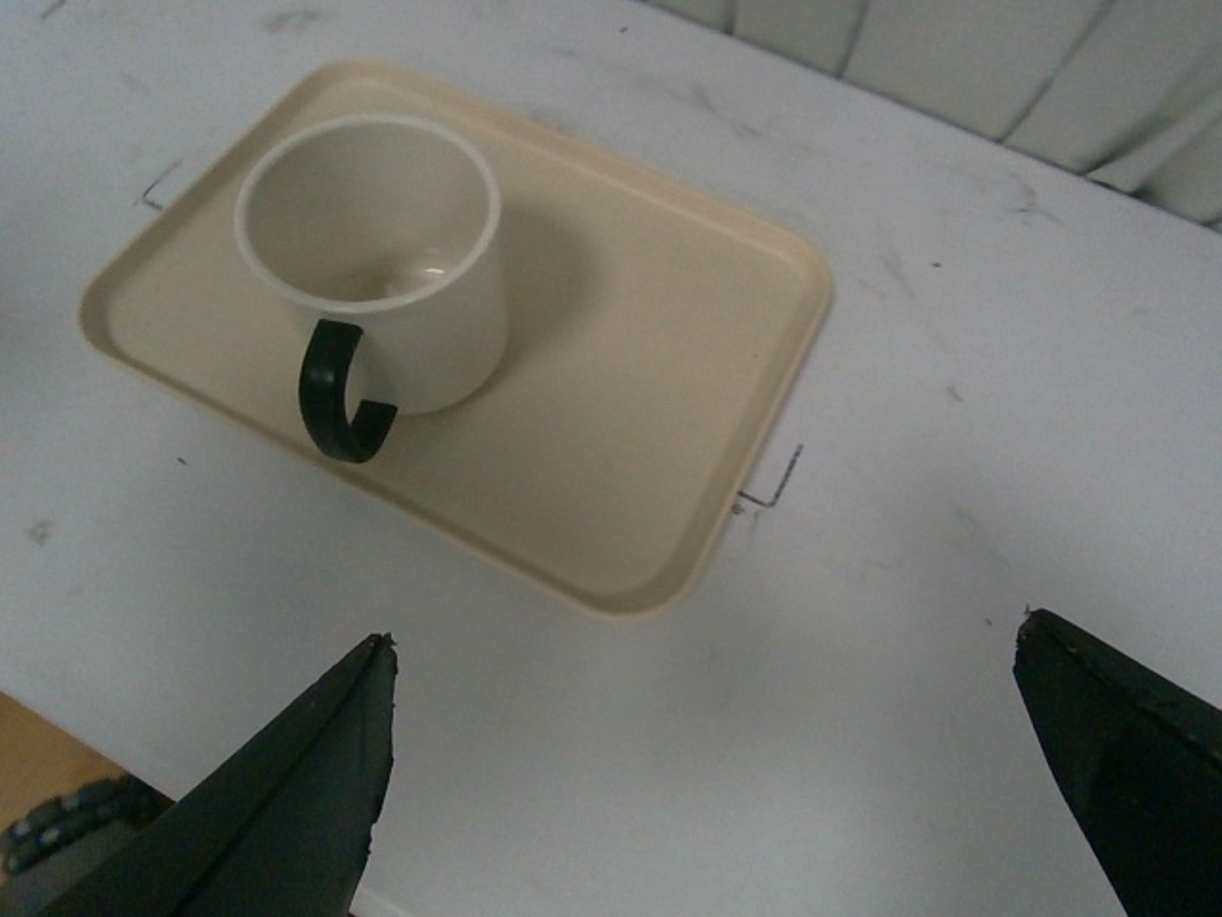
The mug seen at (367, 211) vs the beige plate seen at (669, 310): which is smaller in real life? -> the mug
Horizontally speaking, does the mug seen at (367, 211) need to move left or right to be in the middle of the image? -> right
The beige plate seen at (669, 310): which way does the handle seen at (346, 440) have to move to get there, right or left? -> right
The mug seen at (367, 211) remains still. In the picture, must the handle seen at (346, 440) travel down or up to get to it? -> up
